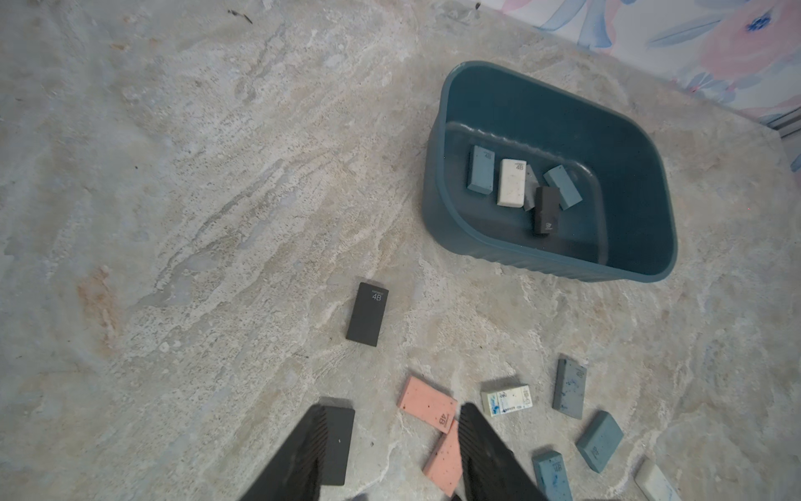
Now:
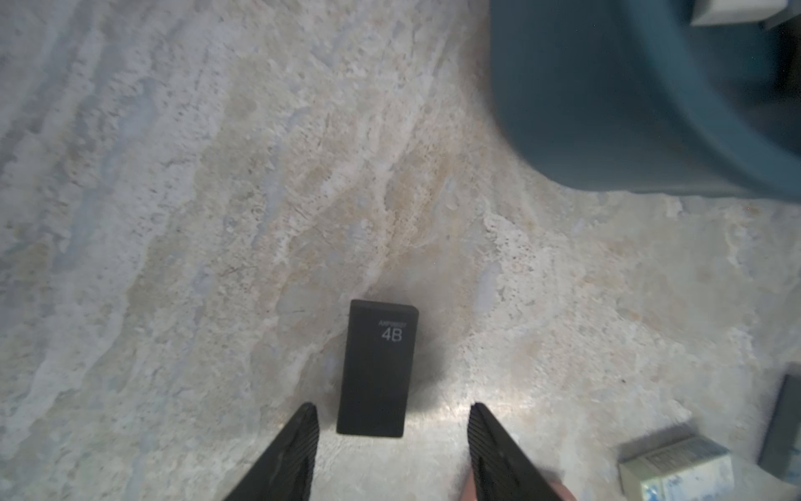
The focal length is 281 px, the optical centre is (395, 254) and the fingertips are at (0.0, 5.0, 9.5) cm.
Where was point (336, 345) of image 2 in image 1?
[349, 303]
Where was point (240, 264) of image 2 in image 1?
[315, 260]
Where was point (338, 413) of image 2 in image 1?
[346, 333]
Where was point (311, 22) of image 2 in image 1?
[359, 179]
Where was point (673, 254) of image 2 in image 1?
[499, 290]
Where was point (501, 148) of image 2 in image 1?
[426, 234]
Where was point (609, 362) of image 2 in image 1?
[473, 336]
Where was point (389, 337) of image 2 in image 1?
[375, 298]
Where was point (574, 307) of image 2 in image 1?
[456, 306]
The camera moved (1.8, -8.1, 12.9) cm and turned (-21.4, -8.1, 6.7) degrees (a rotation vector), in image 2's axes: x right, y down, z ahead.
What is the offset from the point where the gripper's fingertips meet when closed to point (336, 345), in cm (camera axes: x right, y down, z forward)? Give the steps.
Same point in image 1: (349, 303)
Lens distortion: small
Corrected for the turn = (349, 303) rotated by (21.4, 8.1, -6.7) degrees = (389, 200)
Disparity in y = 200 - 345 = -145 px
Pixels from centre = 200 - 254 = -54 px
Depth = (focal length * move down - pixels from centre * move ahead) / disparity = (281 * (-8.1) - (-54) * 12.9) / (-145) = (-2276.1 - (-696.6)) / (-145) = -1579.5 / (-145) = 10.9 cm
Right of the camera ≈ -2.3 cm
Down from the camera ≈ 3.3 cm
Offset = (right, down, depth) - fingertips = (-2.3, 3.3, 10.9) - (0.0, 5.0, 9.5) = (-2.3, -1.7, 1.4) cm
Would closing now pinch that exact spot? no
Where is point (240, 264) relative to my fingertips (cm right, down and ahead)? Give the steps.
Same point in image 1: (315, 260)
Lens distortion: small
Corrected for the turn = (315, 260) rotated by (21.4, 8.1, -6.7) degrees = (349, 160)
Disparity in x = 349 - 240 = 109 px
Pixels from centre = 349 - 395 = -46 px
Depth = (focal length * move right - pixels from centre * move ahead) / disparity = (281 * 1.8 - (-46) * 12.9) / 109 = (505.8 - (-593.4)) / 109 = 1099.2 / 109 = 10.1 cm
Right of the camera = (x - centre x) * depth / focal length = (240 - 395) * 10.1 / 281 = -5.6 cm
Down from the camera = (y - centre y) * depth / focal length = (264 - 254) * 10.1 / 281 = 0.4 cm
Offset = (right, down, depth) - fingertips = (-5.6, 0.4, 10.1) - (0.0, 5.0, 9.5) = (-5.6, -4.6, 0.6) cm
Would closing now pinch that exact spot? no
